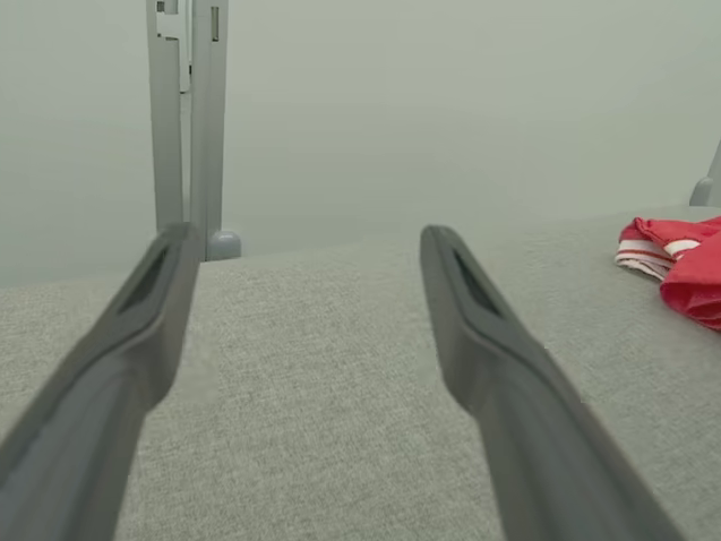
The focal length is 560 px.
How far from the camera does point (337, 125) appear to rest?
66.8 cm

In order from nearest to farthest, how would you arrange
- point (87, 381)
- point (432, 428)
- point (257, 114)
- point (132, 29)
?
point (87, 381), point (432, 428), point (132, 29), point (257, 114)

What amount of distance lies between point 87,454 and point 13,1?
1.838 feet

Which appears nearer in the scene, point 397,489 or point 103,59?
point 397,489

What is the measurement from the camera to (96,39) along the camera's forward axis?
1.658 feet

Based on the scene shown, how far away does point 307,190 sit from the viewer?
695 millimetres

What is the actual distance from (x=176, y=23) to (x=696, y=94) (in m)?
0.863

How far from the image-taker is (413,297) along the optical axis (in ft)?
1.106

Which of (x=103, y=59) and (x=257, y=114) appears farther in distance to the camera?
(x=257, y=114)

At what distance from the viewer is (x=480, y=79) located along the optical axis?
0.735 metres

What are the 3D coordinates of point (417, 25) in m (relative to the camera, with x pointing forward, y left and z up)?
(0.651, -0.069, 0.296)

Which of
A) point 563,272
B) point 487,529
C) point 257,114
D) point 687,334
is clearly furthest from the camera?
point 257,114

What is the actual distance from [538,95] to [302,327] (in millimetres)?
640

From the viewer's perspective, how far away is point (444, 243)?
10.6cm

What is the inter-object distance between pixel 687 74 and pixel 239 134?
751 mm

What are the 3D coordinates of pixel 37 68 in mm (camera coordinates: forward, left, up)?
(493, 318, 199)

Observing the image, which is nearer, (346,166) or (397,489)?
(397,489)

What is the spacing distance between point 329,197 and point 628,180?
1.851ft

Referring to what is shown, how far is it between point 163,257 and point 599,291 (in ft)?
1.109

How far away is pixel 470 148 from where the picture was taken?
2.571ft

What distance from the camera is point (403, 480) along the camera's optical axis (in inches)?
8.48

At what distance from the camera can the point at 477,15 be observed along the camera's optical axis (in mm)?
682

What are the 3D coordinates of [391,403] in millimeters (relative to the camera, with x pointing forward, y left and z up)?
(250, -13, -57)
